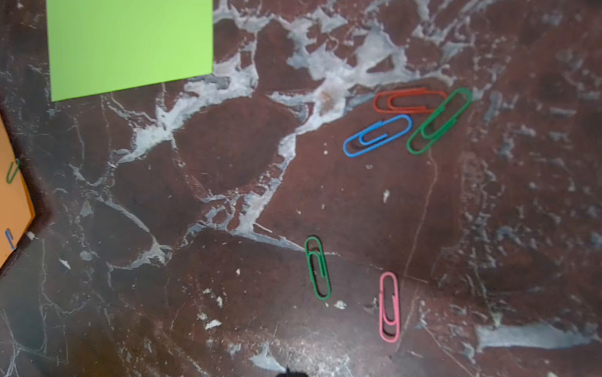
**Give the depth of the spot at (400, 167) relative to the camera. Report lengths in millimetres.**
130 mm

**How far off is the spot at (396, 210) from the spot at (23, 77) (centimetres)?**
29.6 cm

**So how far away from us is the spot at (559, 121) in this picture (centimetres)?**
11.0 cm

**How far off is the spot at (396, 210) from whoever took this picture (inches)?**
5.1 in

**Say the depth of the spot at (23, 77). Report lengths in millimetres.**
240 mm

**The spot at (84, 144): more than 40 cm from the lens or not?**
no

